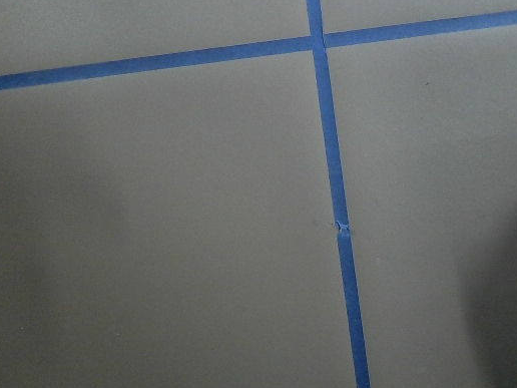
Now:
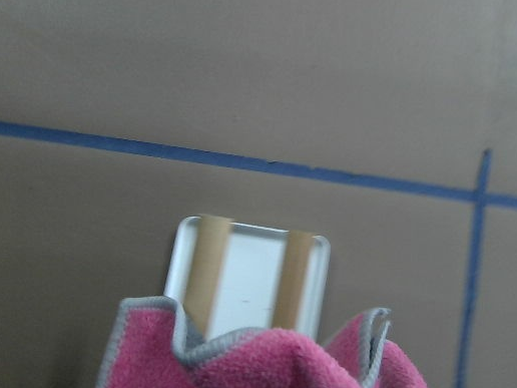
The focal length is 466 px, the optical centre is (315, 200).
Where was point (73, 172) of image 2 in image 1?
[462, 59]
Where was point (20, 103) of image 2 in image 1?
[392, 5]
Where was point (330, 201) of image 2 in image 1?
out of view
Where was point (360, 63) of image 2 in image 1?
out of view
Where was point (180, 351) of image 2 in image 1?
out of view
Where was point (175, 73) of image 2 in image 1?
out of view
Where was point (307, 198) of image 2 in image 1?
out of view
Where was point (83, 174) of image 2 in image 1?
[471, 58]
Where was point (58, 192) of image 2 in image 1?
[454, 82]
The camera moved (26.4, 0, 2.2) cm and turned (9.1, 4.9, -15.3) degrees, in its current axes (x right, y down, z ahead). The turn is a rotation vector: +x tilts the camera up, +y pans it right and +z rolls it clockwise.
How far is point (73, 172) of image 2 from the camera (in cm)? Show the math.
Same point in image 1: (462, 59)
Lens distortion: small
Corrected for the turn = (462, 59) rotated by (-9.1, -4.9, 15.3) degrees = (437, 174)
Shift in x = 437 - 73 = 364 px
Pixels from centre = 437 - 315 = 122 px
Depth = (focal length × move right - pixels from centre × move ahead) / shift = (466 × 26.4 - 122 × 2.2) / 364 = (12302.4 - 268.4) / 364 = 12034 / 364 = 33.1 cm
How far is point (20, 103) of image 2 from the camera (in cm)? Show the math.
Same point in image 1: (392, 5)
Lens distortion: small
Corrected for the turn = (392, 5) rotated by (-9.1, -4.9, 15.3) degrees = (385, 108)
Shift in x = 385 - 20 = 365 px
Pixels from centre = 385 - 315 = 70 px
Depth = (focal length × move right - pixels from centre × move ahead) / shift = (466 × 26.4 - 70 × 2.2) / 365 = (12302.4 - 154) / 365 = 12148.4 / 365 = 33.3 cm
